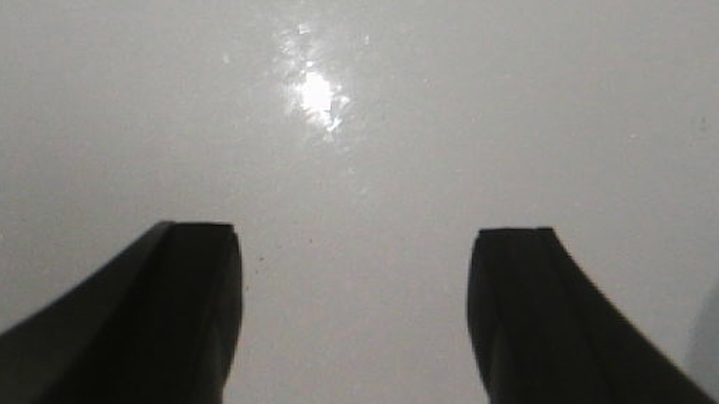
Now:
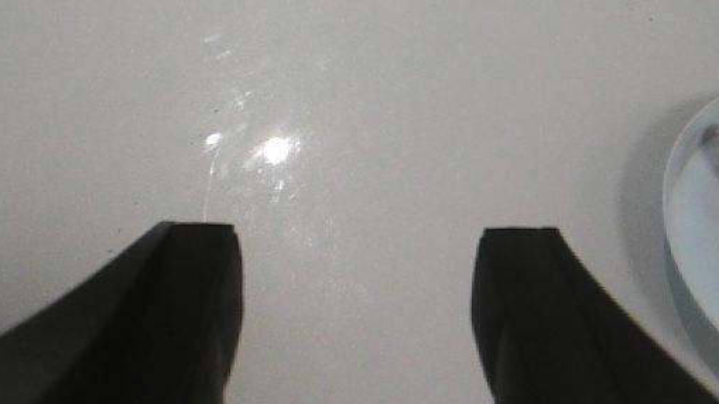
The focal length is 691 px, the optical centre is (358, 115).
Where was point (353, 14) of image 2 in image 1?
[395, 141]
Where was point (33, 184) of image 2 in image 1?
hidden
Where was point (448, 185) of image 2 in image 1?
hidden
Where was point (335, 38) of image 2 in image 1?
[376, 171]
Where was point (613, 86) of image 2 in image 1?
[679, 231]
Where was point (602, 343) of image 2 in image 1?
on the gripper
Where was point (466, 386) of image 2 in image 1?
out of view
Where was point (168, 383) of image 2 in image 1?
on the gripper
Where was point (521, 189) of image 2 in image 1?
hidden
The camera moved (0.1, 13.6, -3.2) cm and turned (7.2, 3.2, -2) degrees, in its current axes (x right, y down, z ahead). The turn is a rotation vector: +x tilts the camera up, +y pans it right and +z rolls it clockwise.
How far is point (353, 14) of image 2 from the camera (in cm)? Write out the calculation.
Same point in image 1: (395, 141)
Lens distortion: small
Without the rotation = (395, 141) rotated by (-7.2, -3.2, 2) degrees = (354, 229)
Shift in y = 229 - 14 = 215 px
Pixels from centre = 229 - 115 = 114 px
Depth = (focal length · move down - pixels from centre · move ahead) / shift = (691 · 13.6 - 114 · (-3.2)) / 215 = (9397.6 - (-364.8)) / 215 = 9762.4 / 215 = 45.4 cm
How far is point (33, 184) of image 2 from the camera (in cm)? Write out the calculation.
Same point in image 1: hidden, so can't triangulate
Depth ≈ 40.3 cm
